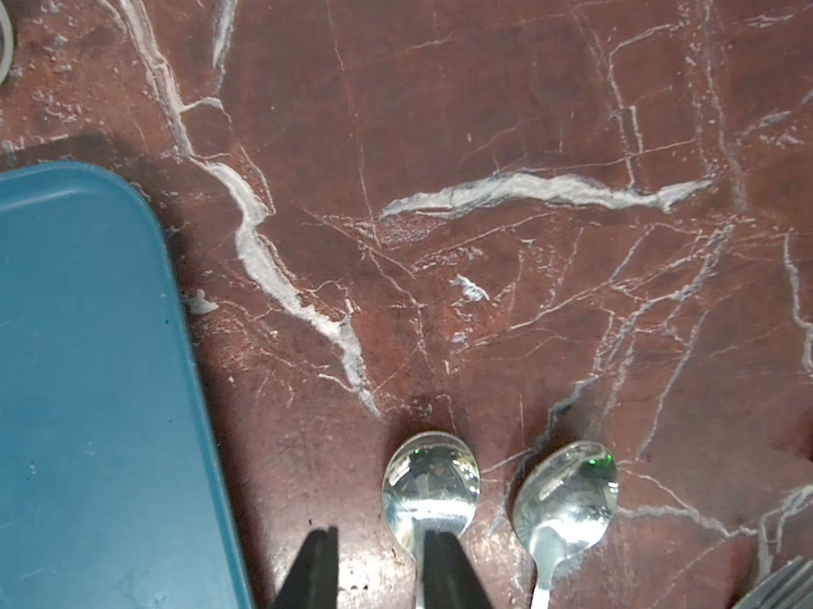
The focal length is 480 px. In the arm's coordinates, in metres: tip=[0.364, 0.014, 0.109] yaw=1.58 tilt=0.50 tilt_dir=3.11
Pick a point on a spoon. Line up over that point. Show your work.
Spoon: at (433, 469)
Going straight down, the gripper lands at: (374, 430)
Error right in the picture ~ 0.020 m
Error up in the picture ~ -0.006 m
Picture right, in the arm's axes = (cos(yaw), sin(yaw)) = (cos(1.58), sin(1.58)) = (-0.009, 1.000)
Picture up, in the arm's axes = (-sin(yaw), cos(yaw)) = (-1.000, -0.009)
Move = error right * picture right + error up * picture up = 0.020 * (-0.009, 1.000) + (-0.006) * (-1.000, -0.009) = (0.006, 0.020) m
Target = tip + move = (0.364, 0.014) + (0.006, 0.020) = (0.370, 0.034) m
Length of the move = sqrt(0.006**2 + 0.020**2) = 0.021 m
Lined up before the move (within 0.02 m)? 0.021 >= 0.02, so no
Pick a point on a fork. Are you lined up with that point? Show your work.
Fork: at (781, 600)
Going straight down, the gripper lands at: (374, 430)
Error right in the picture ~ 0.161 m
Error up in the picture ~ -0.060 m
Picture right, in the arm's axes = (cos(yaw), sin(yaw)) = (cos(1.58), sin(1.58)) = (-0.009, 1.000)
Picture up, in the arm's axes = (-sin(yaw), cos(yaw)) = (-1.000, -0.009)
Move = error right * picture right + error up * picture up = 0.161 * (-0.009, 1.000) + (-0.060) * (-1.000, -0.009) = (0.059, 0.162) m
Target = tip + move = (0.364, 0.014) + (0.059, 0.162) = (0.423, 0.176) m
Length of the move = sqrt(0.059**2 + 0.162**2) = 0.172 m
Lined up (within 0.02 m)? 0.172 >= 0.02, so no
